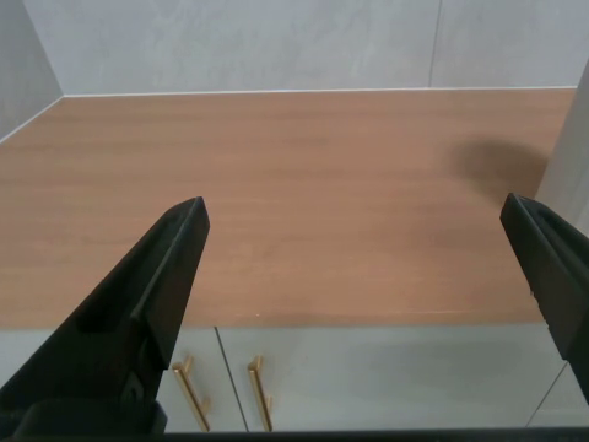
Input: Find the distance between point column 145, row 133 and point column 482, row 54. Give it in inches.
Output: The distance is about 26.4 inches.
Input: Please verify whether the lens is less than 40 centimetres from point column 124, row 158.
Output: no
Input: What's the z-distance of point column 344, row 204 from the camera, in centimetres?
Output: Roughly 51.4 centimetres from the viewpoint.
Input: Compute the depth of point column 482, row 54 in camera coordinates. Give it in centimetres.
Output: Somewhere near 78.0 centimetres.
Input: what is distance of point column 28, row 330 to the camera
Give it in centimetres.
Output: It's 39.4 centimetres away.
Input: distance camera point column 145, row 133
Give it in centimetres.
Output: Roughly 71.5 centimetres from the viewpoint.
